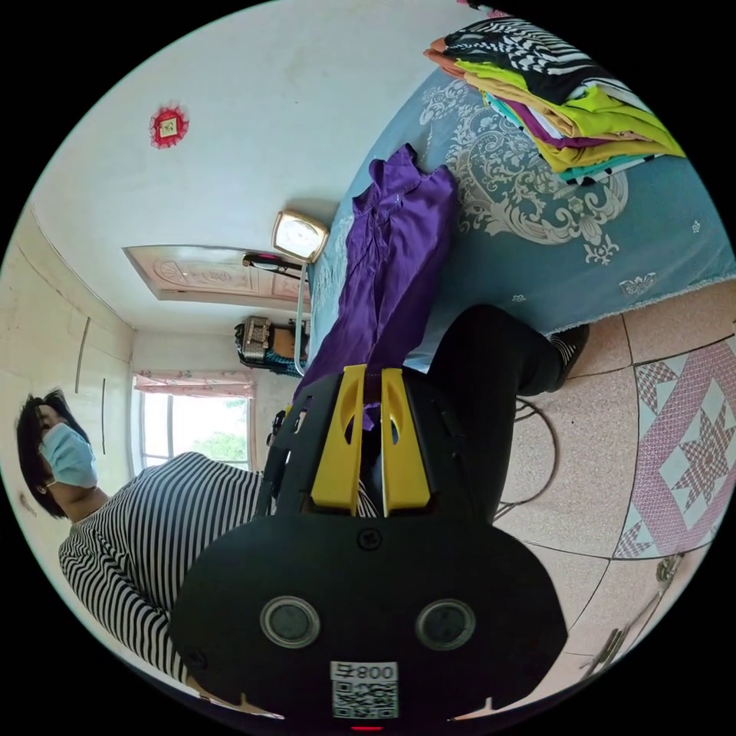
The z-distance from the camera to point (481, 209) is 0.30 m.
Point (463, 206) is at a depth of 0.34 m.
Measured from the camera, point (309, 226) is 1.24 m away.
